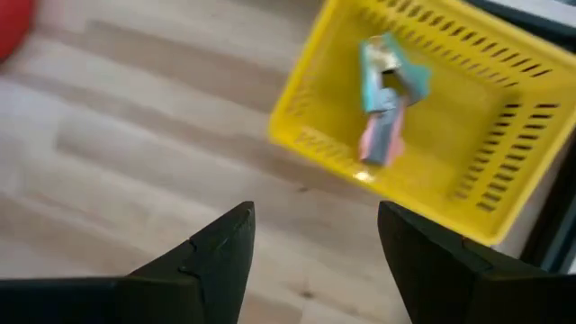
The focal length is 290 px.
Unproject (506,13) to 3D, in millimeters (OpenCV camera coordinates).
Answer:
(142, -99, 193)

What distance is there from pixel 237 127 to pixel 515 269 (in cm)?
20.1

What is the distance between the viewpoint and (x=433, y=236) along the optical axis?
0.08m

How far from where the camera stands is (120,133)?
239 millimetres

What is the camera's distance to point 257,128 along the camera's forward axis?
23.1 cm

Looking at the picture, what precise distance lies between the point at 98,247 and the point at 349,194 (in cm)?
22.1

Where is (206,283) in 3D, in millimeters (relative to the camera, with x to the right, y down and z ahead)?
(-18, 25, 61)

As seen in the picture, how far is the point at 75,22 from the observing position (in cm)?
23.0

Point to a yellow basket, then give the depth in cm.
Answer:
(423, 117), 21.7 cm

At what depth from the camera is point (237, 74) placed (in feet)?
0.74

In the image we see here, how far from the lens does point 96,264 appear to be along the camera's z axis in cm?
25.4

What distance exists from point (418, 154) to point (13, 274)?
0.36 m

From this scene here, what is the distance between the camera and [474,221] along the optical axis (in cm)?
18.8

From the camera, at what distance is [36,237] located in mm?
255

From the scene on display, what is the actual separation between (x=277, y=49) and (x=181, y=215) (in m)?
0.16

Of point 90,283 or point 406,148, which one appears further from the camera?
point 406,148

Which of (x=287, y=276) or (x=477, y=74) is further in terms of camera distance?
(x=287, y=276)

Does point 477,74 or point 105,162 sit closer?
point 477,74
